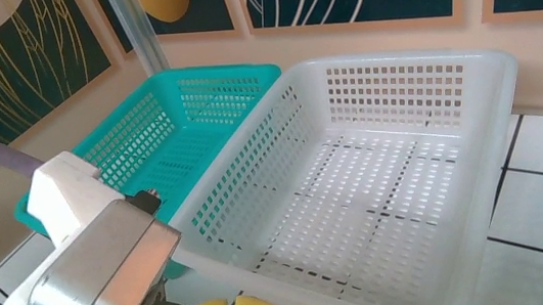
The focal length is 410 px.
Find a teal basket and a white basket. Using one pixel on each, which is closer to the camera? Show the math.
Teal basket: pixel (168, 131), depth ≈ 72.5 cm
White basket: pixel (343, 206), depth ≈ 47.4 cm
Compare the depths: 47.4 < 72.5
Closer to the camera: white basket
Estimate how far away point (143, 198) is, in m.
0.126
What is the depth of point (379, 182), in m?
0.481
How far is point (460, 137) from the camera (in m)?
0.480
